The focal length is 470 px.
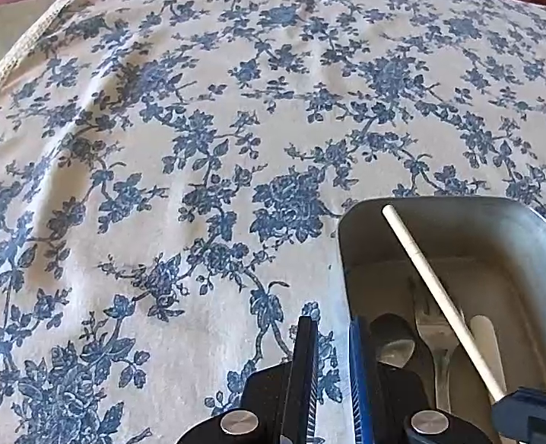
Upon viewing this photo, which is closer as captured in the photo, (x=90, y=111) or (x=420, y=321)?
(x=420, y=321)

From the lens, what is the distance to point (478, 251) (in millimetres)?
266

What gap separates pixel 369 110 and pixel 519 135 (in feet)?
0.452

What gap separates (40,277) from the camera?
267 millimetres

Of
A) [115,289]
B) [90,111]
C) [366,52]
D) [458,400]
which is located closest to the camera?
[458,400]

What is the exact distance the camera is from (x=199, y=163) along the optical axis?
1.105 ft

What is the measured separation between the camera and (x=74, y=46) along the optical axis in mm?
473

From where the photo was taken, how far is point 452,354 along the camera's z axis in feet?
0.738

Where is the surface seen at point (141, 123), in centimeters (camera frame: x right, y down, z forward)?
(-11.0, -8.0, 37.1)

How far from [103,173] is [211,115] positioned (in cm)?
9.9

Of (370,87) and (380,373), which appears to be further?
(370,87)

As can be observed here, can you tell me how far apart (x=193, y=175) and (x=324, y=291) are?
129 mm

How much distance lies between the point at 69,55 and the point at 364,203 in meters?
0.395

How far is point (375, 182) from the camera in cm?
32.5

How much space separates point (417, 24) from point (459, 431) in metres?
0.542

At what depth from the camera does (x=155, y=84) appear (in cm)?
41.2

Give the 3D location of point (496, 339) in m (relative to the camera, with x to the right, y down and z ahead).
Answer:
(0.119, 0.064, 0.227)

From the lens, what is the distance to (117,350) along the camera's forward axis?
23.8 cm

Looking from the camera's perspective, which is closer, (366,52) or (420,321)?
(420,321)

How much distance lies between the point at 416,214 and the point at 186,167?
17.0 cm

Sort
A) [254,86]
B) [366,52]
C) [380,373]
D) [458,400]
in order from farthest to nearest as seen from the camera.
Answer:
[366,52] → [254,86] → [458,400] → [380,373]

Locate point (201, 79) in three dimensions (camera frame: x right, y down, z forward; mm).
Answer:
(-68, -130, 415)

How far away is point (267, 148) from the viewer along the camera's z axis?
1.143ft
